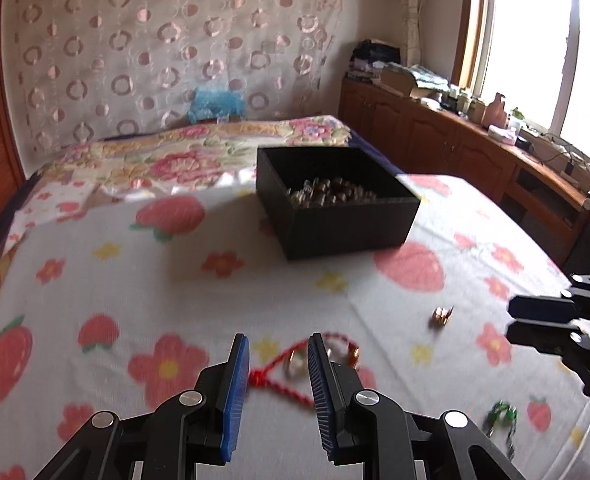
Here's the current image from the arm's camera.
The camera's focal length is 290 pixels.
the point at (186, 376) depth (from camera) (millimetres): 161
the point at (393, 75) vs the point at (130, 346) nearer: point at (130, 346)
straight-line distance the point at (149, 166) to the point at (205, 294) (millimetres): 977
the point at (287, 423) observed depth (millimetres): 146
the point at (111, 430) camera depth (millimetres): 53
nearest to cam (the point at (149, 166)|the point at (205, 294)): point at (205, 294)
